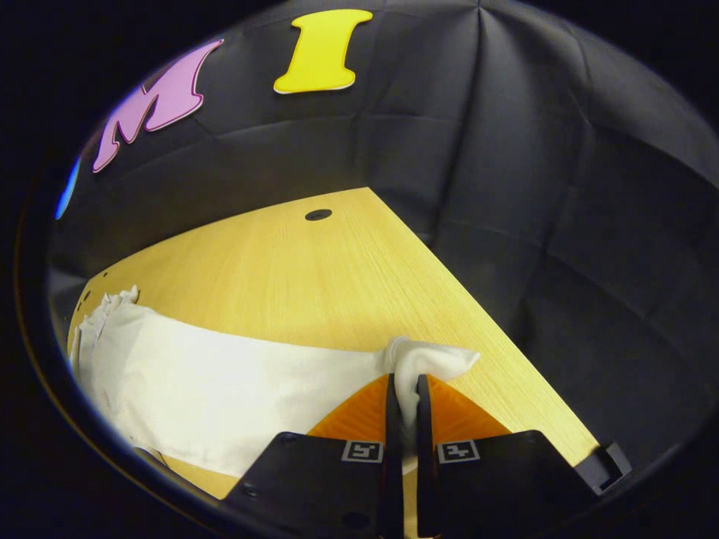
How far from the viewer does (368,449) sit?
62 millimetres

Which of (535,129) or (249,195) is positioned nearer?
(535,129)

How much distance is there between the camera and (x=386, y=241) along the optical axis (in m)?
0.33

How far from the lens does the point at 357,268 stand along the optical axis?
27.9cm

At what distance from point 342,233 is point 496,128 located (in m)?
0.43

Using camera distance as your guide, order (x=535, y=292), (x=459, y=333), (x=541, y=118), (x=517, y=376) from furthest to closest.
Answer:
1. (x=535, y=292)
2. (x=541, y=118)
3. (x=459, y=333)
4. (x=517, y=376)

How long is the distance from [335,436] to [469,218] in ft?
1.90

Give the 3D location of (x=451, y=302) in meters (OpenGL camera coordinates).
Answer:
(0.087, -0.036, -0.213)

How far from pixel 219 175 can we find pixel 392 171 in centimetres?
42.1

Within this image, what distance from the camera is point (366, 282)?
0.26 metres

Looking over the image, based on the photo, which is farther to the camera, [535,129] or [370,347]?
[535,129]

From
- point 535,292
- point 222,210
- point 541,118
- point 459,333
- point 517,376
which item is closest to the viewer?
point 517,376

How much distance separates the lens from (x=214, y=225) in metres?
0.49

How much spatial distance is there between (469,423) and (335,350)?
0.13 metres

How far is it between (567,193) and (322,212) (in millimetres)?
500

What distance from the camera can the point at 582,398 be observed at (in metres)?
0.31

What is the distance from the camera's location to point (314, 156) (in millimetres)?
488

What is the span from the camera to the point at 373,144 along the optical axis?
0.49 meters

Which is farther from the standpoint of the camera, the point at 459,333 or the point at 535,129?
the point at 535,129

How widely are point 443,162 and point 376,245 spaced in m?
0.39

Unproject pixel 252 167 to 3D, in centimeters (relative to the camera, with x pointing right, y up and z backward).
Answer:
(-25.3, 25.9, -46.2)

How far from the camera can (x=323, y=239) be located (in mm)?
349

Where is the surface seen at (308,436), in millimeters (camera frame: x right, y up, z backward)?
(-23, -71, -69)
